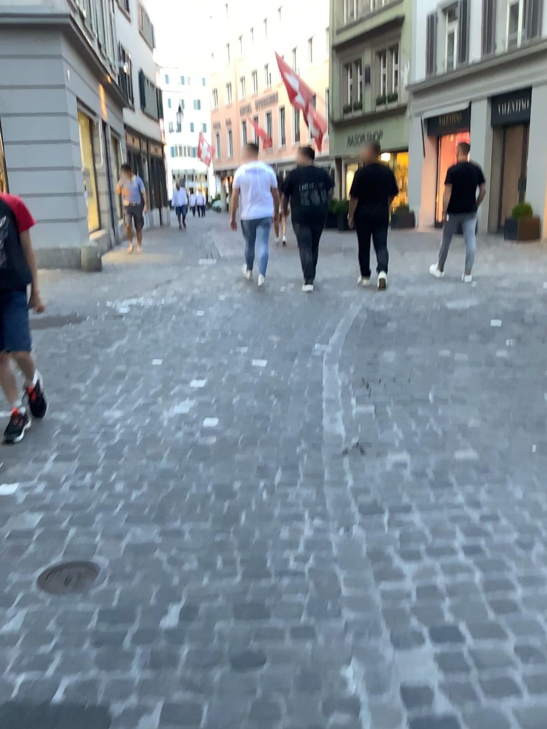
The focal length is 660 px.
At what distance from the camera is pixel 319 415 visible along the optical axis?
12.1ft

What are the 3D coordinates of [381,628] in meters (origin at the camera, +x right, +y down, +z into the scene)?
(0.30, 0.74, 1.86)

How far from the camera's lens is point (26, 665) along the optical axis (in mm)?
1703

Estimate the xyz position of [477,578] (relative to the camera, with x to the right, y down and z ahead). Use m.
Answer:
(0.64, 0.67, 2.06)

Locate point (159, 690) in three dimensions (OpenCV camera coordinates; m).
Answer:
(-0.28, 0.80, 1.62)

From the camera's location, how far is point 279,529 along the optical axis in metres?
2.40

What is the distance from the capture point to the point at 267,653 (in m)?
1.75

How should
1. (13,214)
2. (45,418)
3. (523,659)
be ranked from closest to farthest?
(523,659), (13,214), (45,418)

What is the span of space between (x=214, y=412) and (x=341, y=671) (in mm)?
2148

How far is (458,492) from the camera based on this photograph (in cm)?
265

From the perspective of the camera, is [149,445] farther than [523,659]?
Yes

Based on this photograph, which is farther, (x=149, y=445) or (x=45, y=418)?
(x=45, y=418)

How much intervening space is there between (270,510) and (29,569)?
0.89m

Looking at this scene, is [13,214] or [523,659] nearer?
[523,659]

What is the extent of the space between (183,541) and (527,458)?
1.59 meters

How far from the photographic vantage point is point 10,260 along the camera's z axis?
10.2ft

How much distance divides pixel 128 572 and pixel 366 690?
86 centimetres

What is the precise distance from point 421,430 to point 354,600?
153cm

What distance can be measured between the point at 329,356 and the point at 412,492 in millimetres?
2332

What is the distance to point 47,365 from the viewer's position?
464 centimetres

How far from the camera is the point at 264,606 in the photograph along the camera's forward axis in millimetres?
1948

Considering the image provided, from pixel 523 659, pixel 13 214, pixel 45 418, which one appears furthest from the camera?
pixel 45 418

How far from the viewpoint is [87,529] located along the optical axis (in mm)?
2391
